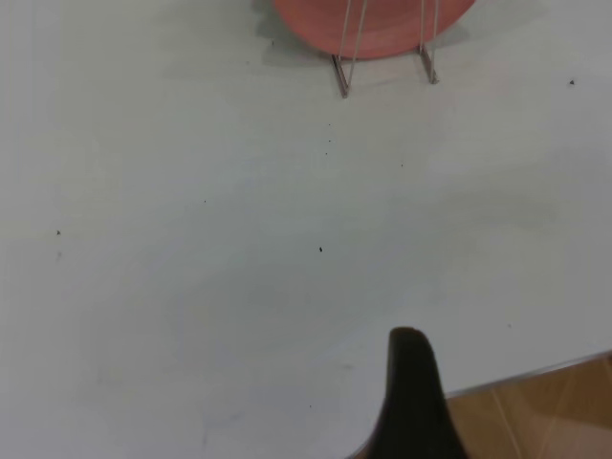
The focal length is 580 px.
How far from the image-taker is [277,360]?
0.430 metres

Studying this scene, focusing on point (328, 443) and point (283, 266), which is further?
point (283, 266)

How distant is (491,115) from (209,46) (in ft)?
0.905

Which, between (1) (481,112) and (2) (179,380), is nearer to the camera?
(2) (179,380)

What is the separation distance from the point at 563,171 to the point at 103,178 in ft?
1.283

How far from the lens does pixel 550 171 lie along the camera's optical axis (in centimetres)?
49.6

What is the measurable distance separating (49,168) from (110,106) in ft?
0.263

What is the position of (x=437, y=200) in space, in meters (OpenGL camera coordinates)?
(0.104, 0.030, -0.487)

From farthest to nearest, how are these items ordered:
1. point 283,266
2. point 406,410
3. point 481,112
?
point 481,112, point 283,266, point 406,410

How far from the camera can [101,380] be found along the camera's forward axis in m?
0.429

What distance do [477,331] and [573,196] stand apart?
5.76 inches

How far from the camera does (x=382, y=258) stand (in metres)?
0.465

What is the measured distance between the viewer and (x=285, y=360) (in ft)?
1.411

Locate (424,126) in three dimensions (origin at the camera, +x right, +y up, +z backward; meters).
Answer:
(0.099, 0.098, -0.523)

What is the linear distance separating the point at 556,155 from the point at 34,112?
1.531 feet

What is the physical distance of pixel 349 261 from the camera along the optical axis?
465 millimetres

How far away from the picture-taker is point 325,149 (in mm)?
516

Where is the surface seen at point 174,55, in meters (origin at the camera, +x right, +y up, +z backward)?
(-0.134, 0.175, -0.571)

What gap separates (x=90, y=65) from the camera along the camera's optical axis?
0.568 meters

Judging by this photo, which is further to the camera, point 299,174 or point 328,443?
point 299,174

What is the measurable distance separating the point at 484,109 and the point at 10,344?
0.436 m

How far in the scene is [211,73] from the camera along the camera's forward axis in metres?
0.560

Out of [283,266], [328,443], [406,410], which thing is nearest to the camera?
[406,410]
